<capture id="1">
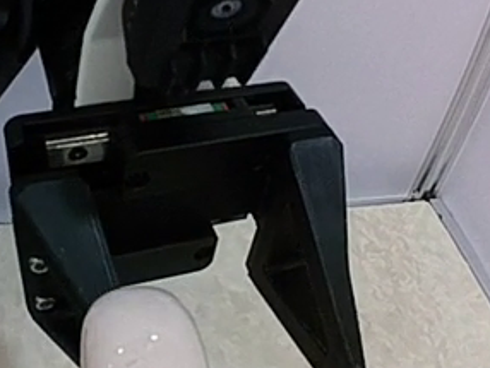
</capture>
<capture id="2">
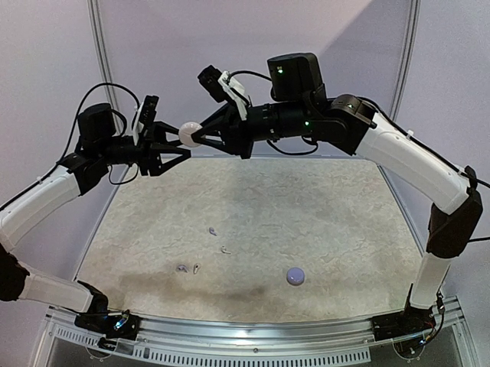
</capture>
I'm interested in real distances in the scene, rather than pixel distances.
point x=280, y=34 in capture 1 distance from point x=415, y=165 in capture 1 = 0.344 m
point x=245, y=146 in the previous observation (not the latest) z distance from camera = 0.183 m
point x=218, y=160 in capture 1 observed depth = 0.183 m
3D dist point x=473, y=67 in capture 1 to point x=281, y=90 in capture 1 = 0.641 m
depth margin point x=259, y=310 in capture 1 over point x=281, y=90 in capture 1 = 0.440 m
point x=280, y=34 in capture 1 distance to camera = 0.645 m
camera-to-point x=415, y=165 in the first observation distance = 0.870 m
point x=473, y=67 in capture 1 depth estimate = 0.755 m
